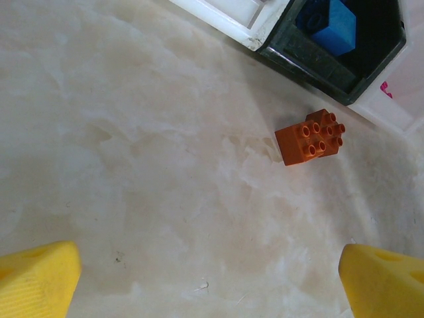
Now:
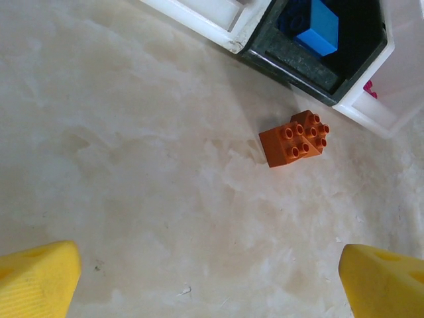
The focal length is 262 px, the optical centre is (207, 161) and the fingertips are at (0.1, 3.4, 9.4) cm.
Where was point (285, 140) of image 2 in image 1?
[302, 138]
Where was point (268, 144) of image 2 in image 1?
[284, 142]
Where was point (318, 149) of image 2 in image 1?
[334, 148]
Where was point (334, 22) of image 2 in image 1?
[352, 21]
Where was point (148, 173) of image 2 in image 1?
[167, 167]
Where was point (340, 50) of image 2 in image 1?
[357, 48]
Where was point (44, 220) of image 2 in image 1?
[68, 210]
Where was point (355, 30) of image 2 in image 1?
[372, 29]
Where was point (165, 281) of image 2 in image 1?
[183, 276]
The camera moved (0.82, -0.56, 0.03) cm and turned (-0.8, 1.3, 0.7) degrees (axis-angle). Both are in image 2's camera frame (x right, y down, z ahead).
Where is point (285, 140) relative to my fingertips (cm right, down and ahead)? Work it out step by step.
Match in image 1: (302, 138)
Lens distortion: small
With the camera's turn undone = (302, 138) rotated by (0.8, -1.3, -0.7) degrees = (295, 133)
Shift in x = 295 - 285 = 10 px
Pixels from centre = 295 - 207 = 88 px
Depth = (focal length * move right - pixels from centre * move ahead) / shift = (262 * 0.82 - 88 * 0.03) / 10 = (214.84 - 2.64) / 10 = 212.2 / 10 = 21.2 cm
Right of the camera = (x - centre x) * depth / focal length = (285 - 207) * 21.2 / 262 = 6.3 cm
Down from the camera = (y - centre y) * depth / focal length = (140 - 161) * 21.2 / 262 = -1.7 cm
Offset = (right, down, depth) - fingertips = (6.3, -1.7, 21.2) - (0.1, 3.4, 9.4) = (6.2, -5.1, 11.8) cm
Would closing now pinch that exact spot? no
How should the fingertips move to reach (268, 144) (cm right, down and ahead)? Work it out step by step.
Match in image 1: (284, 142)
Lens distortion: small
With the camera's turn undone = (284, 142) rotated by (0.8, -1.3, -0.7) degrees = (277, 138)
Shift in x = 277 - 268 = 9 px, too small to triangulate
Estimated depth: about 21.9 cm
Right of the camera = (x - centre x) * depth / focal length = (268 - 207) * 21.9 / 262 = 5.1 cm
Down from the camera = (y - centre y) * depth / focal length = (144 - 161) * 21.9 / 262 = -1.4 cm
Offset = (right, down, depth) - fingertips = (5.1, -1.4, 21.9) - (0.1, 3.4, 9.4) = (5.0, -4.8, 12.5) cm
Would closing now pinch that exact spot? no
